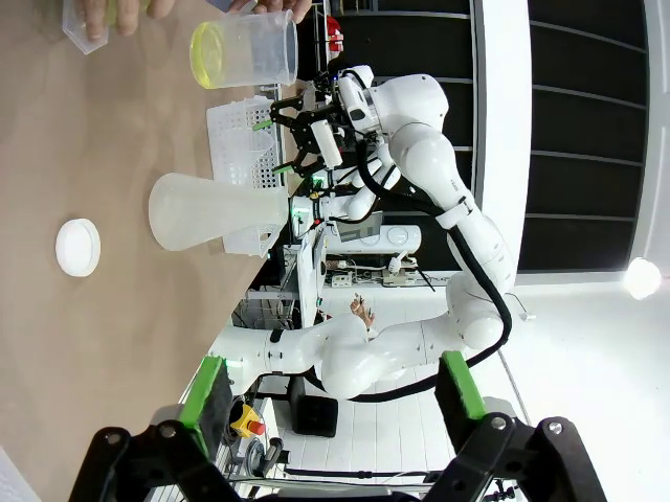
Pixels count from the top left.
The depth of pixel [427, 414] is 313cm.
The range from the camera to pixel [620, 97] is 371cm.
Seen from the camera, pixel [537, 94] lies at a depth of 385cm.
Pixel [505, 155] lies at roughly 416cm from the camera.
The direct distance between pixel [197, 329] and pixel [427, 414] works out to 306cm.
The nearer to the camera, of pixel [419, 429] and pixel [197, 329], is pixel [197, 329].
